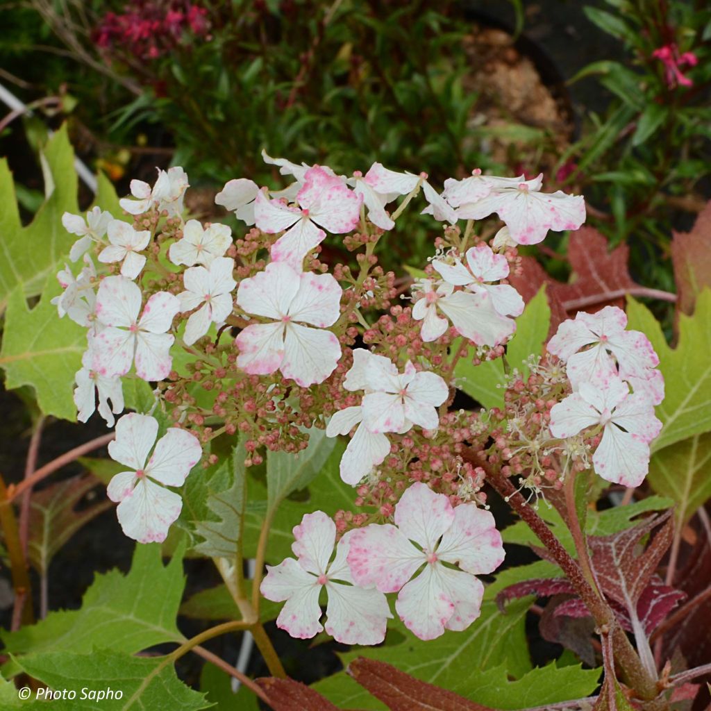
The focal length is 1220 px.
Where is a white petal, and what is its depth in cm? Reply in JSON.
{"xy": [476, 318], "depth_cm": 30.0}
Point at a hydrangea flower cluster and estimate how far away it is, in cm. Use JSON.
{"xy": [349, 375], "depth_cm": 29.8}
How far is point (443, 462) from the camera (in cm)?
30.8
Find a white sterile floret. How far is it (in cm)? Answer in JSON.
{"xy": [430, 551], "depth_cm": 30.2}
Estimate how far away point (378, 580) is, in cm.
30.2
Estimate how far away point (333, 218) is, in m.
0.313
